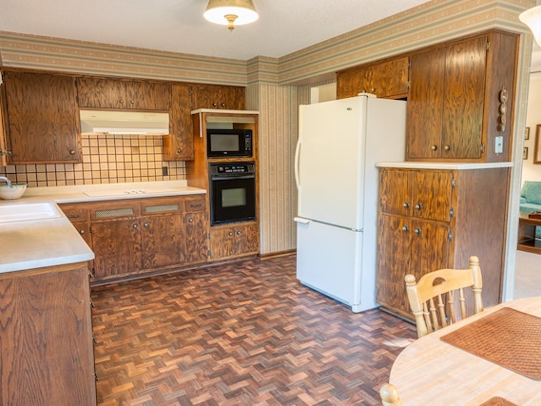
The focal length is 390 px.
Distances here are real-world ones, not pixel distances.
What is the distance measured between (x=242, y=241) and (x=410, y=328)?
7.69ft

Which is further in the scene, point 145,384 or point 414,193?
point 414,193

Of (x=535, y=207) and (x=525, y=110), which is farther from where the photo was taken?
(x=535, y=207)

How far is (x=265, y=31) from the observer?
3.63 m

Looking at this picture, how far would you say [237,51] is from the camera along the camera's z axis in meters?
4.39

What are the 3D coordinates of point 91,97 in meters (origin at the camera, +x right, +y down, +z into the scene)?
(-1.87, -1.10, 4.05)

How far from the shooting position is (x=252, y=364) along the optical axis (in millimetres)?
2478

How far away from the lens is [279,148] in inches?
193

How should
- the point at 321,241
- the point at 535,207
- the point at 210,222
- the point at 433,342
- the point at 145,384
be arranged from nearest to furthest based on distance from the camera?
the point at 433,342
the point at 145,384
the point at 321,241
the point at 210,222
the point at 535,207

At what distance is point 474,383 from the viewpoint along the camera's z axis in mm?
1050

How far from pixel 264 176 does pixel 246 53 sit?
145 centimetres

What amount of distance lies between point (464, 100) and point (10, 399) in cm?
322

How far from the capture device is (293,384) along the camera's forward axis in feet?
7.42

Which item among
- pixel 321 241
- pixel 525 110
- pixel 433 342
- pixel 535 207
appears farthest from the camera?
pixel 535 207

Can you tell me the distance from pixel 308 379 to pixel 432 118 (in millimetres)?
2191

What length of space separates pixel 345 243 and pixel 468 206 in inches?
39.9

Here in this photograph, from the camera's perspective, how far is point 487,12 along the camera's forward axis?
264 cm

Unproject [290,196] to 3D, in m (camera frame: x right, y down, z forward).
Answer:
(0.26, -0.09, 5.10)

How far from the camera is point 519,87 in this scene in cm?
286

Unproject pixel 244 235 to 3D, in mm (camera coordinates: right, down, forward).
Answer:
(-317, 399, 4798)

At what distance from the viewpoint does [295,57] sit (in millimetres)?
4432

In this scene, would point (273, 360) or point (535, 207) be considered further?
point (535, 207)

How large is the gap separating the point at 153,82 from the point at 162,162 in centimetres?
94
